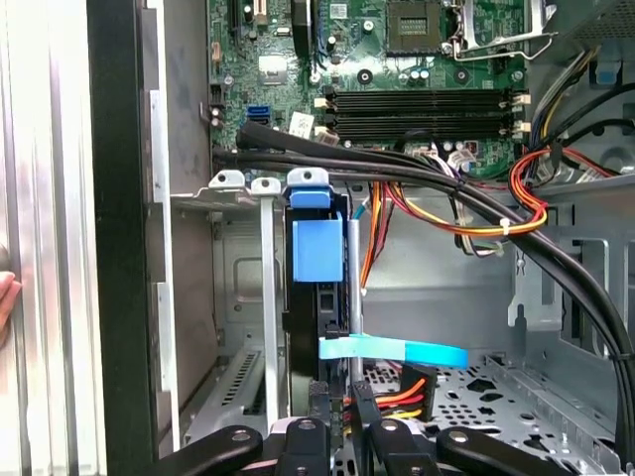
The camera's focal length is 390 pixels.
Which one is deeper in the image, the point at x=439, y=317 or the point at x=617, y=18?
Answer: point at x=439, y=317
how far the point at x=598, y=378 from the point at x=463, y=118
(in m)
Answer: 0.198
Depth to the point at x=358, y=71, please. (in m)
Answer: 0.305
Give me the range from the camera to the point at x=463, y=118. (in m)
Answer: 0.301
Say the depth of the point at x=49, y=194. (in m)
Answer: 0.324
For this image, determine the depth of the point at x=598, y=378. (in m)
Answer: 0.235
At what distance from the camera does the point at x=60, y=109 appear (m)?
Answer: 0.322
